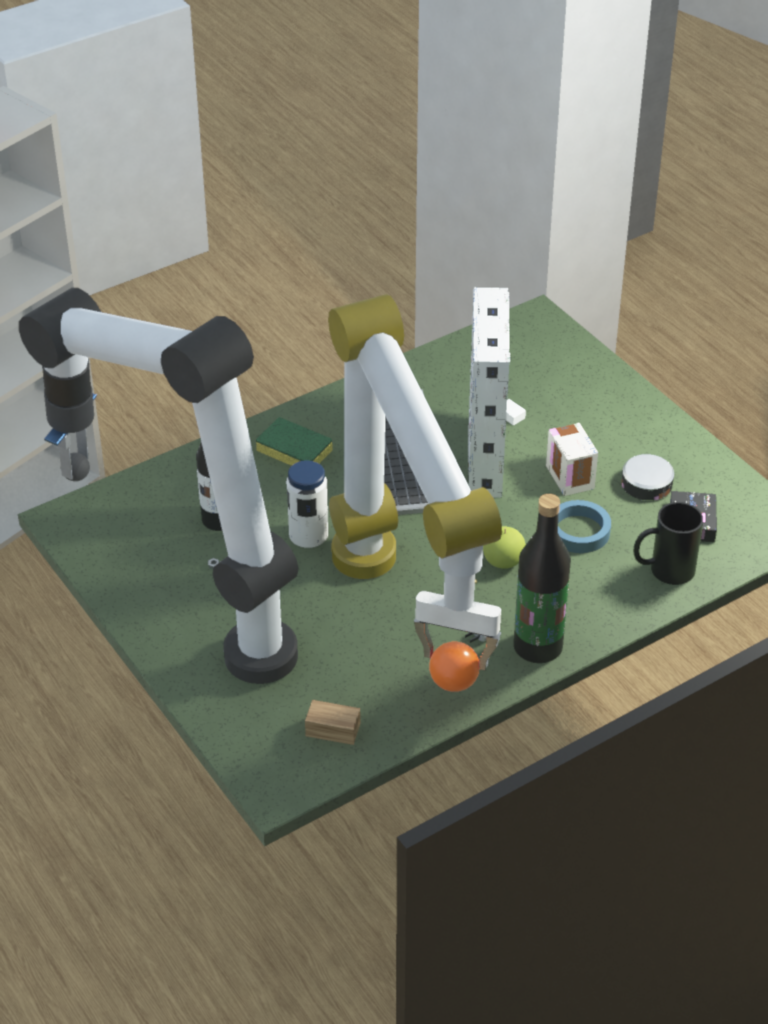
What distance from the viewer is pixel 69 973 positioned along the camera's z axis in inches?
136.07

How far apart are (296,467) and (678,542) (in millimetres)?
608

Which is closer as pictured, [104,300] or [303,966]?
[303,966]

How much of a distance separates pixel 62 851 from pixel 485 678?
1.125m

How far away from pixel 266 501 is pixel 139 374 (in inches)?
61.65

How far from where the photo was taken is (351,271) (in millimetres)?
4989

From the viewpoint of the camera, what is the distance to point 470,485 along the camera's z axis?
3.193m

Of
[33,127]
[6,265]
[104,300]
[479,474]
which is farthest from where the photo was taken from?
[104,300]

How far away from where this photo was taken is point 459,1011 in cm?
253.7

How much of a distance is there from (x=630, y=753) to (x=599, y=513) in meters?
0.816

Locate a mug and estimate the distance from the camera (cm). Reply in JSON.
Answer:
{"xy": [674, 543], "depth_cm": 300.1}

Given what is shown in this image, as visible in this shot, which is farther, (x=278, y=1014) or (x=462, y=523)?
(x=278, y=1014)

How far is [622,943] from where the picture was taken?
8.857 ft

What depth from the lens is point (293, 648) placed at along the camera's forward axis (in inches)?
114.80

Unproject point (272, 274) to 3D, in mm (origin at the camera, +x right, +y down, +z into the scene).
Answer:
(-287, -610, 4980)

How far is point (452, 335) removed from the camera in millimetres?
3526

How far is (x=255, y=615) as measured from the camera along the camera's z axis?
2837 millimetres

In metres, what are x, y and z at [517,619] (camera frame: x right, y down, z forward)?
(0.200, 0.161, 2.910)
